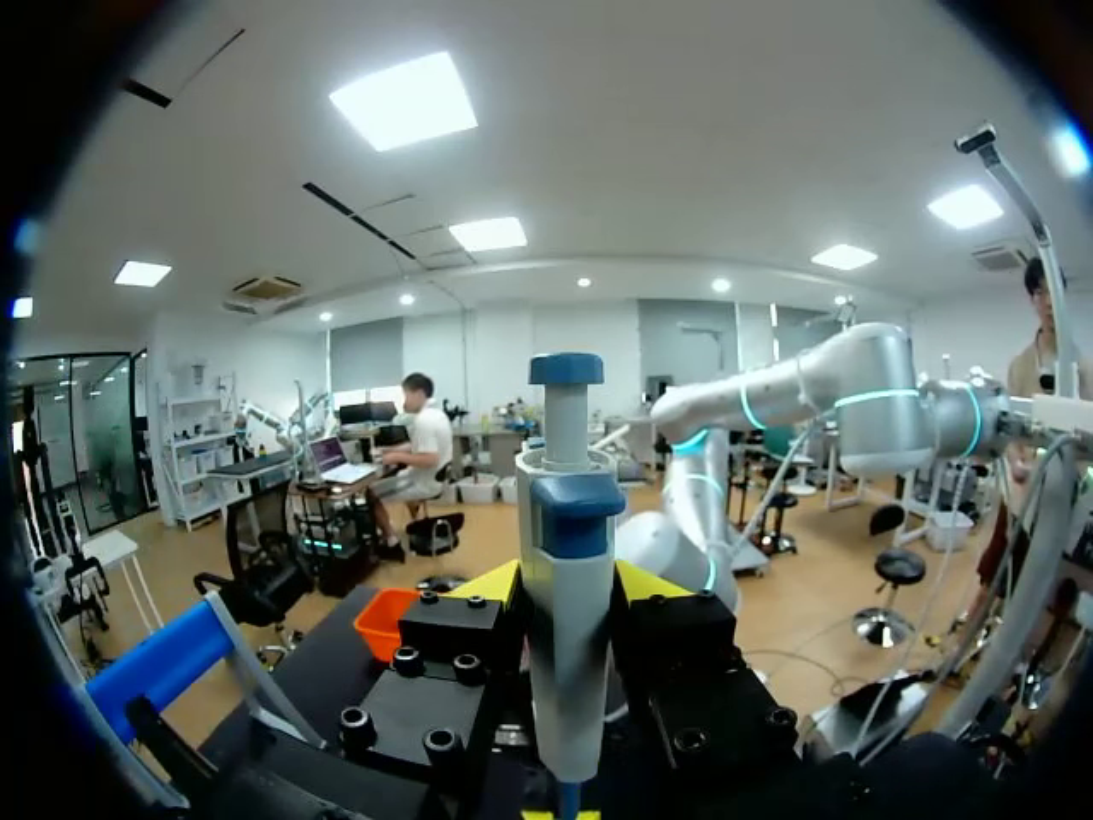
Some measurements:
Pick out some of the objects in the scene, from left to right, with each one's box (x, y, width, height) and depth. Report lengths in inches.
- laptop: [311, 437, 66, 46]; 81.0 in
- computer monitor: [311, 437, 36, 36]; 80.4 in
- orange plastic bin: [354, 588, 66, 75]; 22.9 in
- white storage box: [458, 473, 41, 31]; 146.3 in
- white storage box: [499, 477, 18, 27]; 148.9 in
- black office chair: [758, 460, 41, 95]; 91.0 in
- round black stool: [760, 492, 39, 63]; 92.0 in

